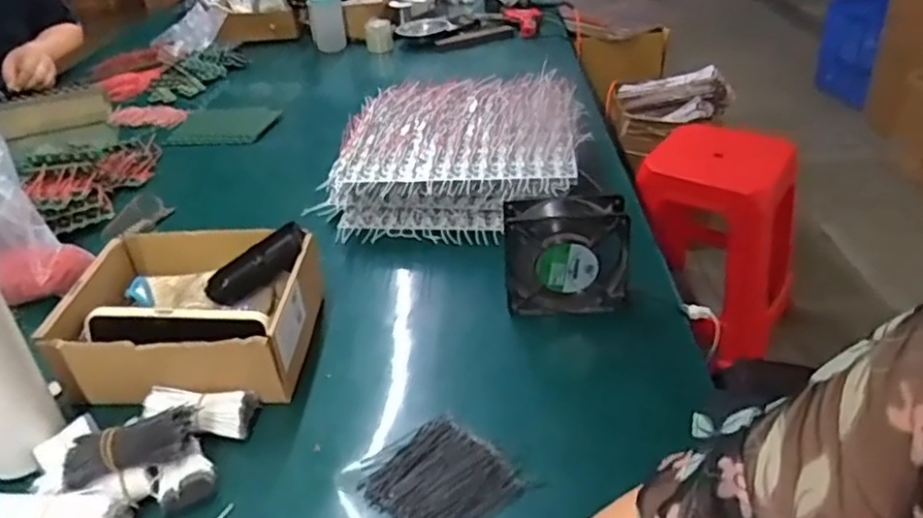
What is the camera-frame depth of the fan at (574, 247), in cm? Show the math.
Opposite edges: (504, 251), (629, 251)
Physical span parallel to the image plane ~ 12.5 cm
Span in the image = 629 - 504 = 125 px
Focal length ~ 660 px
Depth = focal length * physical span / span in the image = 660 * 12.5 / 125 = 66.0 cm
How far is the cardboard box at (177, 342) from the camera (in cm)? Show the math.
Opposite edges: (43, 320), (319, 317)
Physical span parallel to the image plane ~ 27.7 cm
Span in the image = sqrt((319 - 43)**2 + (320 - 317)**2) = 276 px
Depth = focal length * physical span / span in the image = 660 * 27.7 / 276 = 66.2 cm
